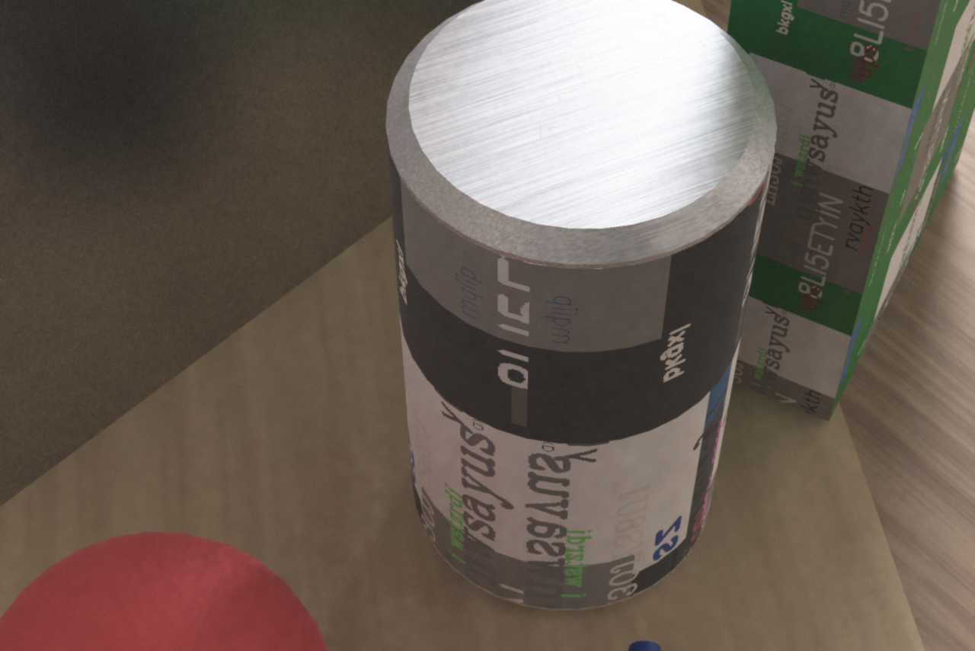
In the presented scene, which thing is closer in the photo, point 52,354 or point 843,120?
point 843,120

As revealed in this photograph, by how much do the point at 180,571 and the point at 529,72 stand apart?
10.5 cm

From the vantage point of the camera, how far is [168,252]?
1.230 ft

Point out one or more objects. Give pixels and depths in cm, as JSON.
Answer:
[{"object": "can", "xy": [573, 284], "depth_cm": 27.5}]

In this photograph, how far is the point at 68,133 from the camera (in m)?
0.330

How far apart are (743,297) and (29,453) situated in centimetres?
16.7

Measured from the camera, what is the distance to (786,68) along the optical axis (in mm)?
322

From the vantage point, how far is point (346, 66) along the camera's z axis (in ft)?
1.259

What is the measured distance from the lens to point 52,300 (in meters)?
0.355

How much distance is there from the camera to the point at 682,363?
0.988 ft

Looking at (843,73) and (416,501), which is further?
(416,501)

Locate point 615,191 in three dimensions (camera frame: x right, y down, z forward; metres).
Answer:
(0.020, -0.021, 0.275)

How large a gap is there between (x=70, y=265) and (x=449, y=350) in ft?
0.309

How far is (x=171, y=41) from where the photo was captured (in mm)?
337

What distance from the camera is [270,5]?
35.3 centimetres

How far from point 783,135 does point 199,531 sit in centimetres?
15.3

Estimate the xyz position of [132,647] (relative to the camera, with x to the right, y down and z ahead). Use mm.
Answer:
(-59, 54, 288)

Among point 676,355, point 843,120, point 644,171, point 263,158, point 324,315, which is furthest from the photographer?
point 324,315
